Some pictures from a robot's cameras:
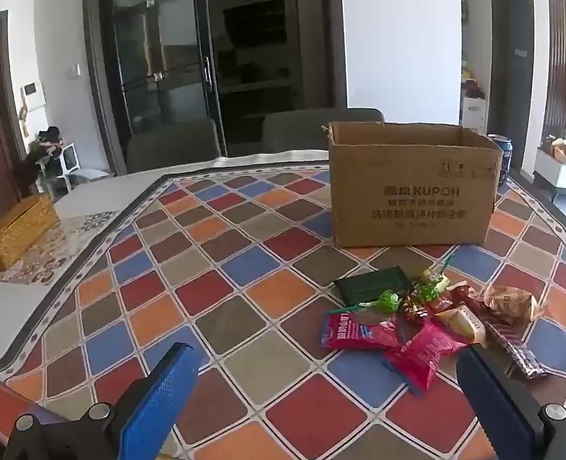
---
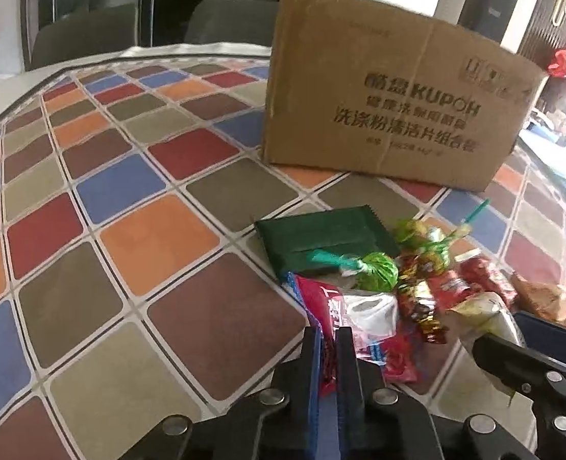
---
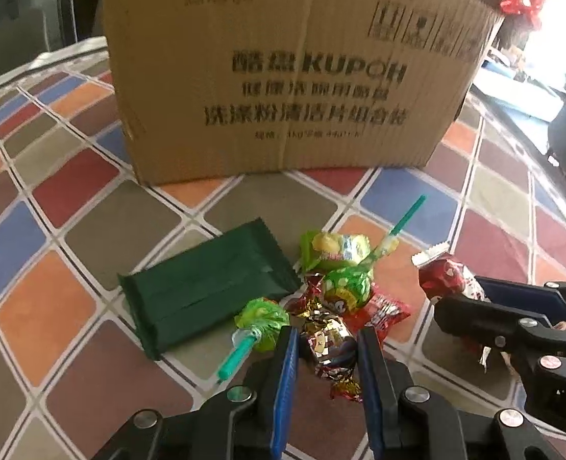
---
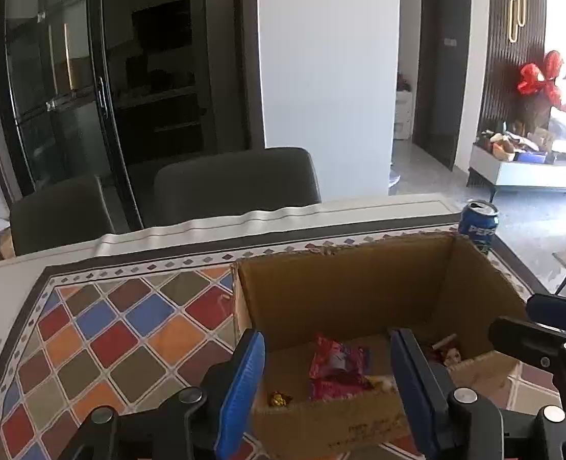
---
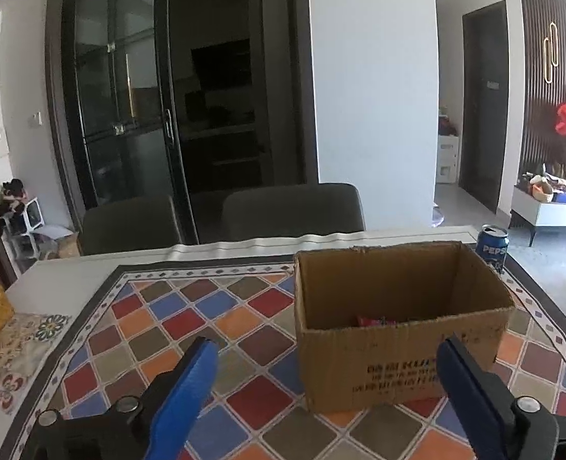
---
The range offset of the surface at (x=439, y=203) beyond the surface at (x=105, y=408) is 246cm.
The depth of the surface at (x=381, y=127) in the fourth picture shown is 135cm.
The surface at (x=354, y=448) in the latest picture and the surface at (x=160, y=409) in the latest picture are 30cm apart.
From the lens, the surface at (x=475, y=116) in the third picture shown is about 34cm away.
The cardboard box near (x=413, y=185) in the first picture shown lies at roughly 37cm from the camera.
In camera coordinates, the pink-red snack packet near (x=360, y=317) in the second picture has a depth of 14cm.
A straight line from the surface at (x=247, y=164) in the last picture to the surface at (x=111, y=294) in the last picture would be 285cm long.
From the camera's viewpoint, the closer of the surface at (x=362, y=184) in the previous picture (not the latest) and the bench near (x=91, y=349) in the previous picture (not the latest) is the bench near (x=91, y=349) in the previous picture (not the latest).
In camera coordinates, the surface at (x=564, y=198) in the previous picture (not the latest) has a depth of 210cm.
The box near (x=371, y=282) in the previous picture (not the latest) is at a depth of 31cm.
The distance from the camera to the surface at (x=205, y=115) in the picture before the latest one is 151cm.
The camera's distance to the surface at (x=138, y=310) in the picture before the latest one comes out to 44cm.
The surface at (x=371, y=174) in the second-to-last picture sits 148cm from the camera.
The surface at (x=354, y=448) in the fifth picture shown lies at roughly 28cm from the camera.
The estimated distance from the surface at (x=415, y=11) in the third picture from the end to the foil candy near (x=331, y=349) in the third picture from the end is 17cm.
